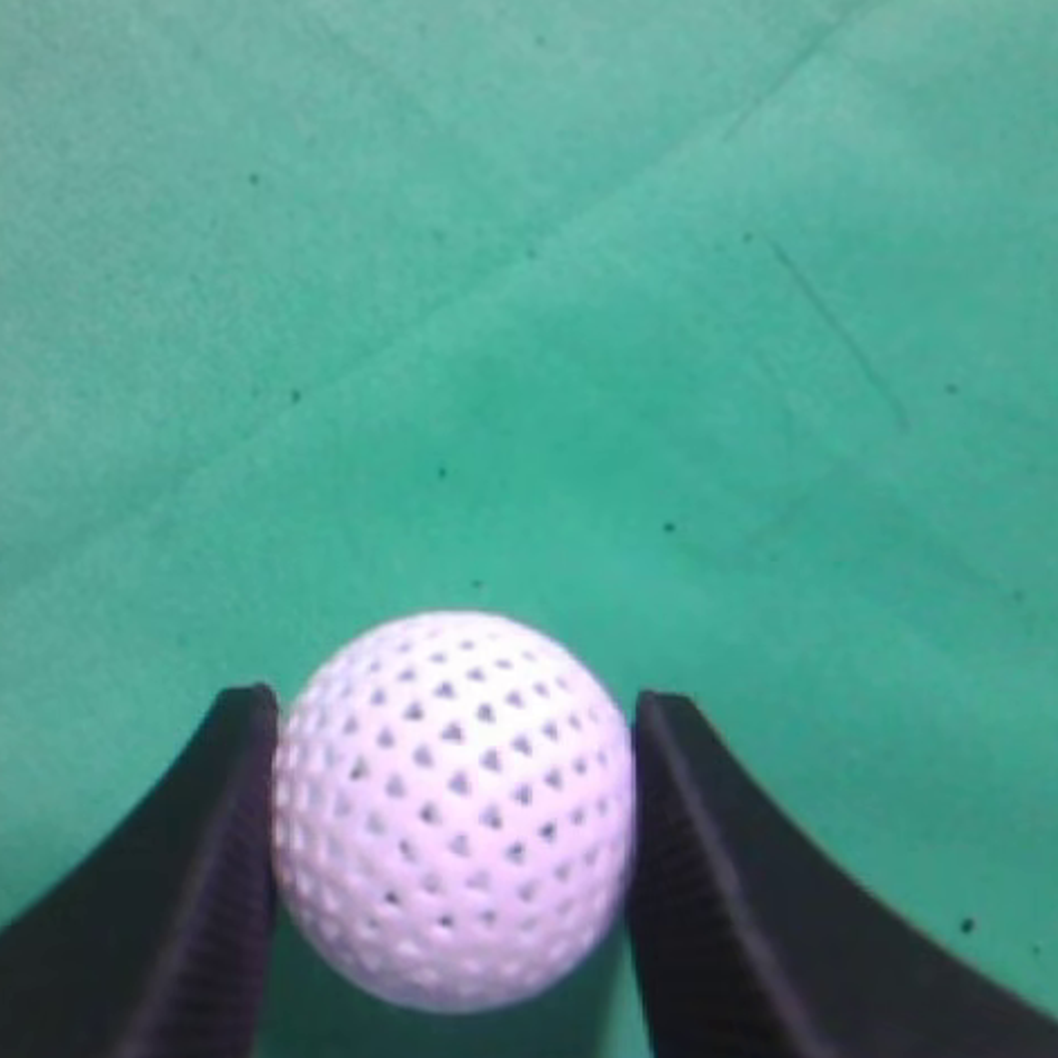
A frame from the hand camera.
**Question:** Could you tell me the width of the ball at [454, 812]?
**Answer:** Something like 1.3in.

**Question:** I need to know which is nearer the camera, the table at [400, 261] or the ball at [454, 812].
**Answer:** The nearer one is the ball.

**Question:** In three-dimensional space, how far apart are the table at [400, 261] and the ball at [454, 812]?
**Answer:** My estimate is 2.9in.

